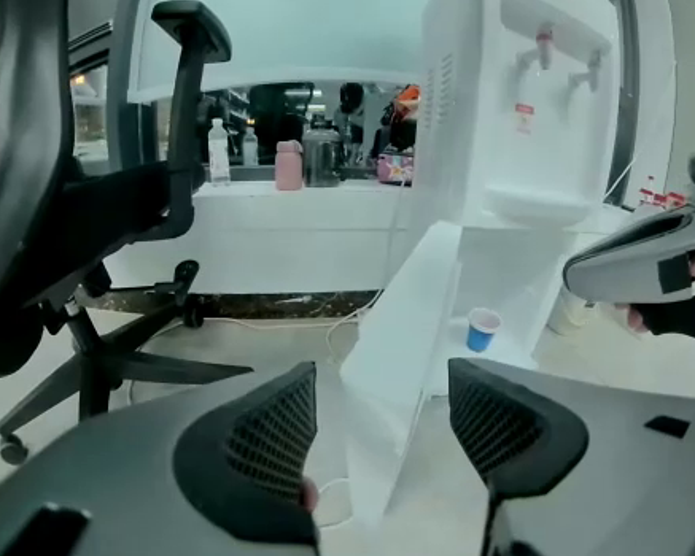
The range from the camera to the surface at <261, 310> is 0.721 meters.
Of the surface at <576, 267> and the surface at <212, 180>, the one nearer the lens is the surface at <576, 267>.
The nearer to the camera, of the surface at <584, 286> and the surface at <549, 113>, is the surface at <584, 286>.
